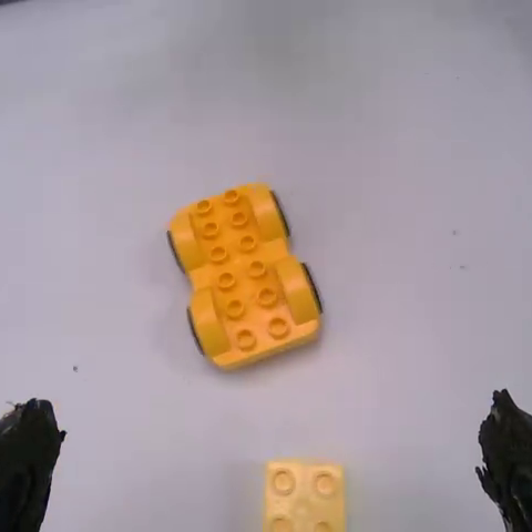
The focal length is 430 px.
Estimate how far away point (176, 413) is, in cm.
20.8
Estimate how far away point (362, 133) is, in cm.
27.0
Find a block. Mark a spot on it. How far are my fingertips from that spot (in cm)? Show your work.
Where the fingertips would meet: at (267, 427), depth ~ 9.5 cm
Block: at (304, 490), depth ~ 16.6 cm
Ahead = object depth - fingertip depth = 16.6 - 9.5 = 7.1 cm
Right of the fingertips ~ 1.4 cm
Down from the fingertips ~ 5.1 cm
Straight-line distance = sqrt(ahead**2 + right**2 + down**2) = sqrt(7.1**2 + 1.4**2 + 5.1**2) = 8.9 cm
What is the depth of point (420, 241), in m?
0.23
